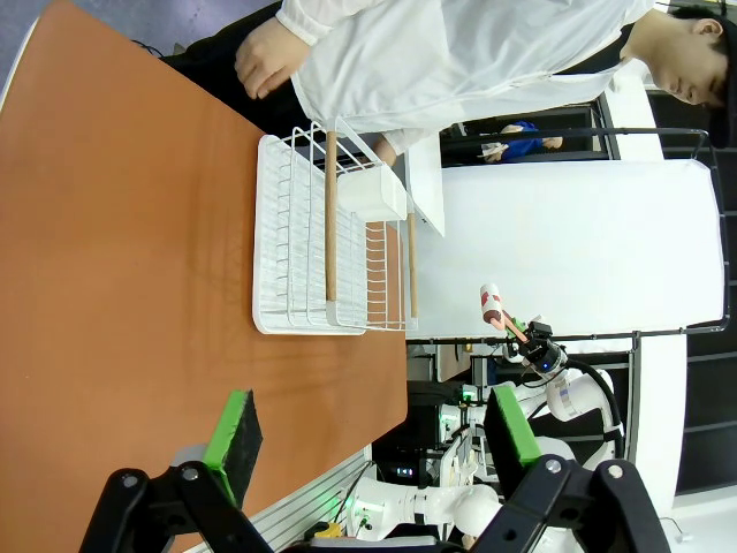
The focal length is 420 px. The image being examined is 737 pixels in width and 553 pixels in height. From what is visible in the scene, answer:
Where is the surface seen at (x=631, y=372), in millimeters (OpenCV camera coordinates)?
(1968, 672, 2641)

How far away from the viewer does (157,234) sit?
42.4 centimetres

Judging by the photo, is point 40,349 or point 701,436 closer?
point 40,349

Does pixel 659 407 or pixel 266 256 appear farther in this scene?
pixel 659 407

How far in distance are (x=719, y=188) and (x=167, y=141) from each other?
3501 mm

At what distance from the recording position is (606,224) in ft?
6.433

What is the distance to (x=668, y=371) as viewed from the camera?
249.0cm

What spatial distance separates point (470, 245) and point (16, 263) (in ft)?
6.816

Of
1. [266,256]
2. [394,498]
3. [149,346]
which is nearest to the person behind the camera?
[149,346]

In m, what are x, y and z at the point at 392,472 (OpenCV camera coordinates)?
(0.088, 0.700, 1.430)

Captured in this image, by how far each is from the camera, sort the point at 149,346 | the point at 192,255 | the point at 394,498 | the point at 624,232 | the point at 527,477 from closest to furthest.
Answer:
the point at 527,477, the point at 149,346, the point at 192,255, the point at 394,498, the point at 624,232

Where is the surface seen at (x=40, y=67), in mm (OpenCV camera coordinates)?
(-312, -205, 269)

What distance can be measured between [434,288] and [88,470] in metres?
2.008

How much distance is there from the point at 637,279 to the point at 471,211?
0.986 metres

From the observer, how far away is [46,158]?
0.288 meters

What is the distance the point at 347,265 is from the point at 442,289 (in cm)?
136.9

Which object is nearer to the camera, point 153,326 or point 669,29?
point 153,326

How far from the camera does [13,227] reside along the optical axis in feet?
0.844

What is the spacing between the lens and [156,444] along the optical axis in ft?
1.260

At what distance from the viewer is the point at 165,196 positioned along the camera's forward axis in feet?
1.435

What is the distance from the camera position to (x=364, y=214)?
919 millimetres

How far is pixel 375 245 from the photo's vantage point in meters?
1.107

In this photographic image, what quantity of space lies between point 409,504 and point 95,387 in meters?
0.935
